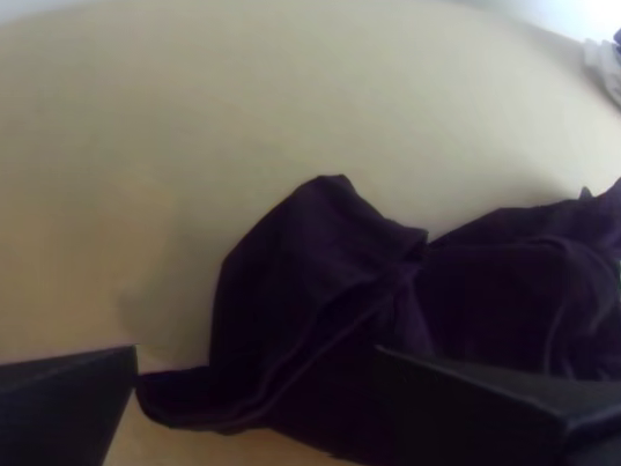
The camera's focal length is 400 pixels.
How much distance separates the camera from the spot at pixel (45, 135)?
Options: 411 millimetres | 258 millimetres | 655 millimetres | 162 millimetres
258 millimetres

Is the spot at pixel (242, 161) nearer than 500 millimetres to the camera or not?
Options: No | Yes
Yes

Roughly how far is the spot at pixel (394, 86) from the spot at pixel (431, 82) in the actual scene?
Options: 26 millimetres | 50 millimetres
50 millimetres

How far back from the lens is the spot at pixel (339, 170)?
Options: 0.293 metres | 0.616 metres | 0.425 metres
0.293 metres

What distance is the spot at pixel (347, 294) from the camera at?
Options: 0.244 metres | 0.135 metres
0.135 metres

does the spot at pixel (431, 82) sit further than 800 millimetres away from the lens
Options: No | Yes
No

